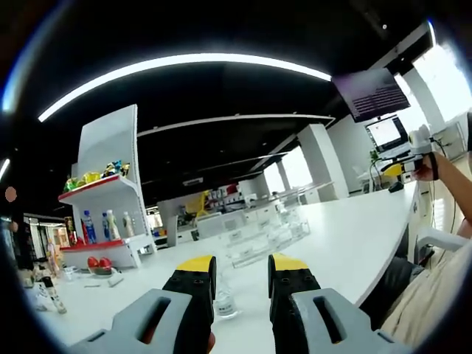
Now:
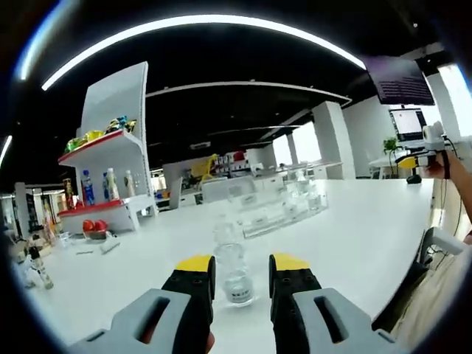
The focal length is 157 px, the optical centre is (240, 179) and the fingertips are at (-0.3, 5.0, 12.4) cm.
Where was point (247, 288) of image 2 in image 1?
[229, 304]
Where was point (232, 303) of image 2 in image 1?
[219, 316]
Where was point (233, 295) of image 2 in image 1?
[219, 309]
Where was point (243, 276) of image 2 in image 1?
[227, 296]
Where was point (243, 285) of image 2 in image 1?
[227, 301]
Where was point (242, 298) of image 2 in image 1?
[227, 311]
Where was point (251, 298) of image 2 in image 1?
[235, 311]
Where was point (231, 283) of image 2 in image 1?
[218, 301]
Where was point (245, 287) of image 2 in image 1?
[228, 303]
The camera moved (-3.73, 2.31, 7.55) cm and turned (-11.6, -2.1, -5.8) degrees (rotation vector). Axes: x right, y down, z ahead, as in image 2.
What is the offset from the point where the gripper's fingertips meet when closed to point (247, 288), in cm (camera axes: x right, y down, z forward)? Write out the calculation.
Match in image 1: (229, 304)
Lens distortion: too large to triangulate
Depth ≈ 16.7 cm
Right of the camera ≈ 0.8 cm
Down from the camera ≈ 14.2 cm
From the fingertips = (right, down, depth) - fingertips = (0.8, 14.2, 16.7) - (-0.3, 5.0, 12.4) = (1.1, 9.2, 4.3) cm
Between the fingers? no
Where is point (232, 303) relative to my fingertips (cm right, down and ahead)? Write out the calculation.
Match in image 1: (219, 316)
Lens distortion: too large to triangulate
Depth ≈ 16.4 cm
Right of the camera ≈ -1.1 cm
Down from the camera ≈ 17.0 cm
From the fingertips = (right, down, depth) - fingertips = (-1.1, 17.0, 16.4) - (-0.3, 5.0, 12.4) = (-0.8, 12.0, 4.0) cm
Between the fingers? no
